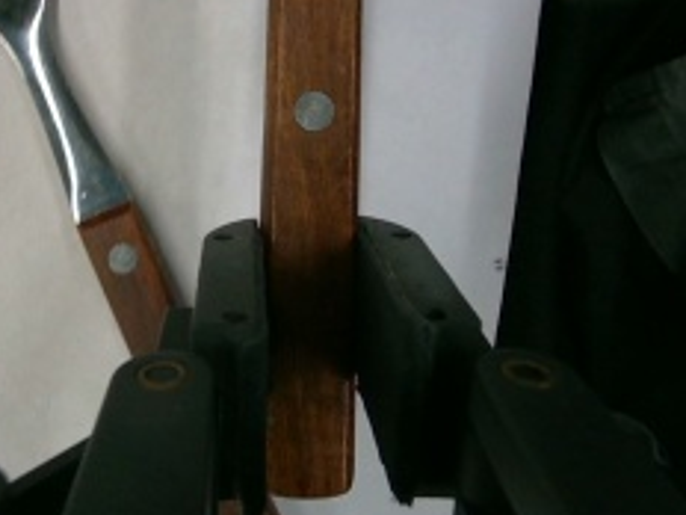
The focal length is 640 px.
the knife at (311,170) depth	3.4 in
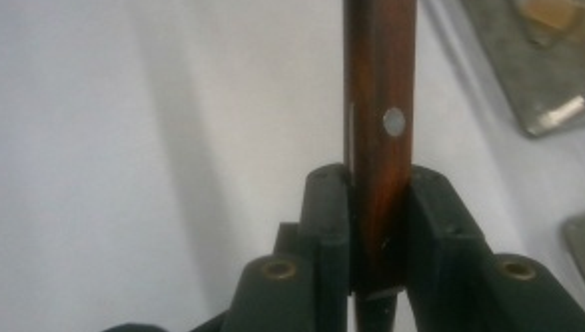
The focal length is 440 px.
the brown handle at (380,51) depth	3.2 in
